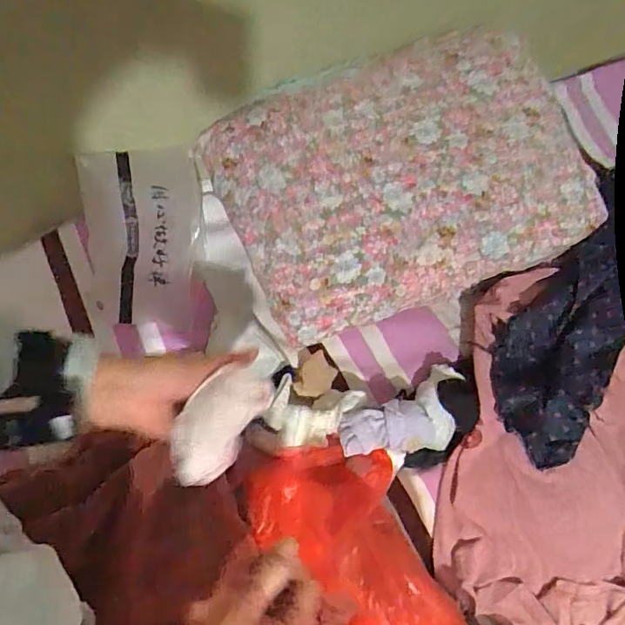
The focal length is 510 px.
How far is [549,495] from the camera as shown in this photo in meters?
0.587

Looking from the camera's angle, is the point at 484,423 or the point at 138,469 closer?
the point at 138,469

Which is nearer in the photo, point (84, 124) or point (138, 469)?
point (138, 469)

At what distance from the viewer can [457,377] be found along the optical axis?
2.095 ft

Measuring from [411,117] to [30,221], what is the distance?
0.535 m

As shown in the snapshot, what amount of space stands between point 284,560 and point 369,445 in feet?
0.764

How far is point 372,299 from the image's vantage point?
1.960ft

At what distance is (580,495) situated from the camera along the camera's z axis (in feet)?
1.897

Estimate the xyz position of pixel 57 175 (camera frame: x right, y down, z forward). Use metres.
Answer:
(-0.330, -0.177, 0.664)

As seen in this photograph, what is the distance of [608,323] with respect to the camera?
0.617 meters

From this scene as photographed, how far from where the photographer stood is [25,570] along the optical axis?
26.4cm

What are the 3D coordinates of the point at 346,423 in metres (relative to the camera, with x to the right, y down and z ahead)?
(0.039, 0.129, 0.596)

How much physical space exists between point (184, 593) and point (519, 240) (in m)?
0.522

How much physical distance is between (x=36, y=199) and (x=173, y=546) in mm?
490

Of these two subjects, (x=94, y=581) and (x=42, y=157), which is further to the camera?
(x=42, y=157)

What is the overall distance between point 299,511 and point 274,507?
27mm

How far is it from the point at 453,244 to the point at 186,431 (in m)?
0.368

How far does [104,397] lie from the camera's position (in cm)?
39.2

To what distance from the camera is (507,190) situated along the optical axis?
599 mm

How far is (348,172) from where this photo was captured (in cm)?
59.9

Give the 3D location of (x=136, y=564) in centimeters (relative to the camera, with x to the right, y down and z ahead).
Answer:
(-16.7, 23.9, 48.6)

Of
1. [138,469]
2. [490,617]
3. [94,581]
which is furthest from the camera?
[490,617]

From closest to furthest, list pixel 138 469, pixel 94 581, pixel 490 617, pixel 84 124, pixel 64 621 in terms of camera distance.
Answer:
pixel 64 621 < pixel 94 581 < pixel 138 469 < pixel 490 617 < pixel 84 124
